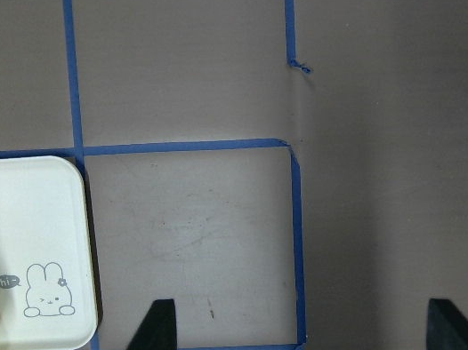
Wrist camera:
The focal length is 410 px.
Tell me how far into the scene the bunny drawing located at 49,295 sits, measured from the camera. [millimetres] 471 mm
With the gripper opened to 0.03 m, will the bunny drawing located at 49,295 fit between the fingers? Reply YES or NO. NO
